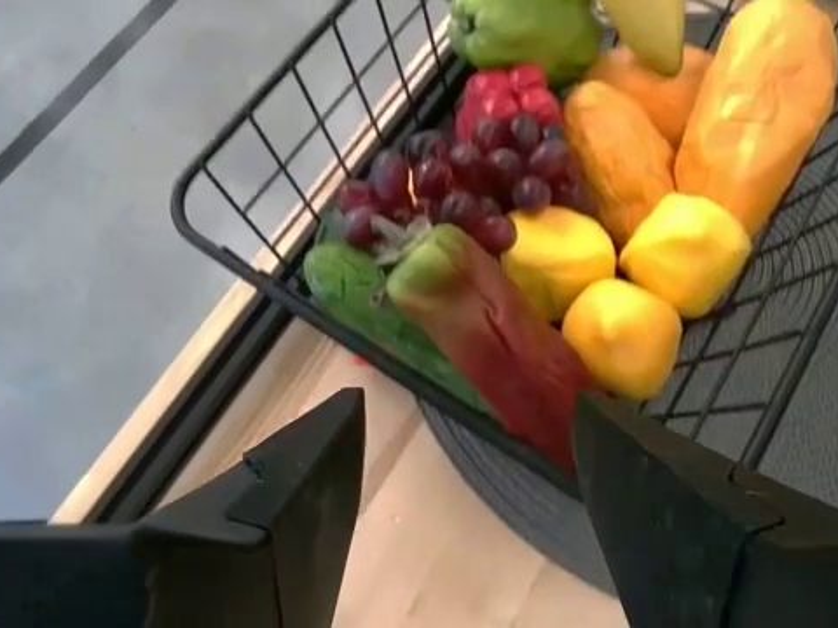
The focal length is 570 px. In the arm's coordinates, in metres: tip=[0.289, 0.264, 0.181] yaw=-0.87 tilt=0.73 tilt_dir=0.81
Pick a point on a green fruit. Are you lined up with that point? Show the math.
Green fruit: pixel (507, 34)
Spot straight below the gripper: (486, 496)
Error right in the picture ≈ 0.020 m
Error up in the picture ≈ 0.220 m
Picture right, in the arm's axes = (cos(yaw), sin(yaw)) = (cos(-0.87), sin(-0.87)) = (0.645, -0.764)
Picture up, in the arm's axes = (-sin(yaw), cos(yaw)) = (0.764, 0.645)
Move = error right × picture right + error up × picture up = 0.020 × (0.645, -0.764) + 0.220 × (0.764, 0.645) = (0.181, 0.127) m
Goal = tip + move = (0.289, 0.264) + (0.181, 0.127) = (0.470, 0.391) m
Length of the move = √(0.181² + 0.127²) = 0.221 m
Lined up (within 0.02 m)? 0.221 ≥ 0.02, so no
